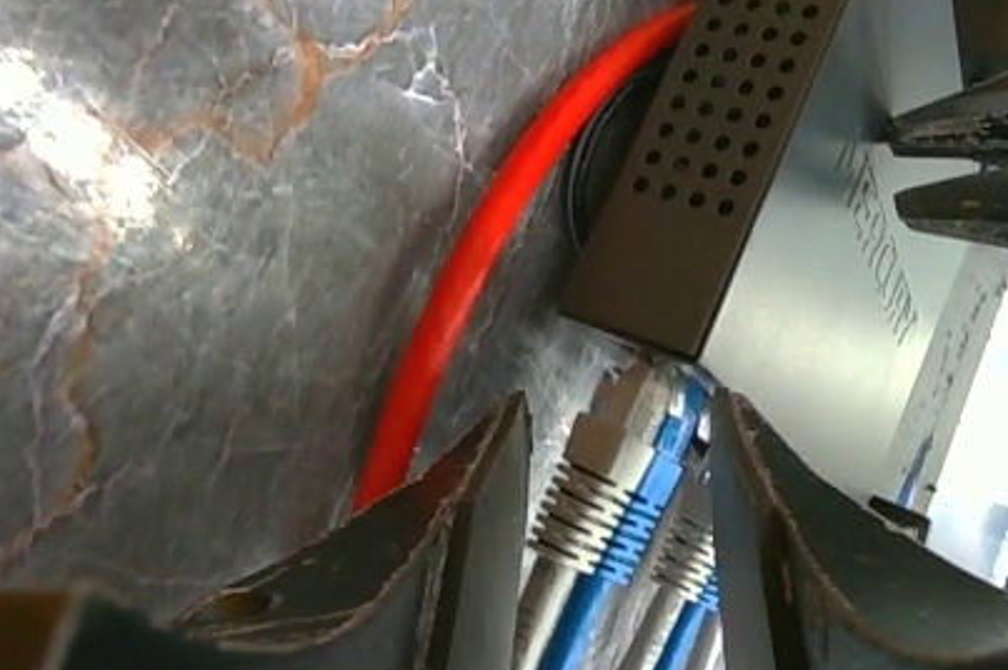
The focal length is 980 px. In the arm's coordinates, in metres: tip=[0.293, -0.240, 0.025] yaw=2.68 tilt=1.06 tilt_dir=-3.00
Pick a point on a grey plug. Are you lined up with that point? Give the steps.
Grey plug: at (609, 448)
Spot straight below the gripper: (506, 378)
Offset right in the picture ≈ 0.002 m
Offset up in the picture ≈ -0.009 m
Picture right, in the arm's axes = (cos(yaw), sin(yaw)) = (cos(2.68), sin(2.68)) = (-0.895, 0.445)
Picture up, in the arm's axes = (-sin(yaw), cos(yaw)) = (-0.445, -0.895)
Move = offset right * picture right + offset up * picture up = 0.002 * (-0.895, 0.445) + (-0.009) * (-0.445, -0.895) = (0.002, 0.009) m
Target = tip + move = (0.293, -0.240) + (0.002, 0.009) = (0.295, -0.231) m
Length of the move = sqrt(0.002^2 + 0.009^2) = 0.009 m
Lined up (within 0.02 m)? 0.009 < 0.02, so yes
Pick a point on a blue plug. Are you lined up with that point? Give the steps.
Blue plug: at (634, 511)
Spot straight below the gripper: (506, 378)
Offset right in the picture ≈ 0.004 m
Offset up in the picture ≈ -0.020 m
Picture right, in the arm's axes = (cos(yaw), sin(yaw)) = (cos(2.68), sin(2.68)) = (-0.895, 0.445)
Picture up, in the arm's axes = (-sin(yaw), cos(yaw)) = (-0.445, -0.895)
Move = offset right * picture right + offset up * picture up = 0.004 * (-0.895, 0.445) + (-0.020) * (-0.445, -0.895) = (0.005, 0.020) m
Target = tip + move = (0.293, -0.240) + (0.005, 0.020) = (0.298, -0.220) m
Length of the move = sqrt(0.005^2 + 0.020^2) = 0.021 m
Lined up (within 0.02 m)? 0.021 >= 0.02, so no
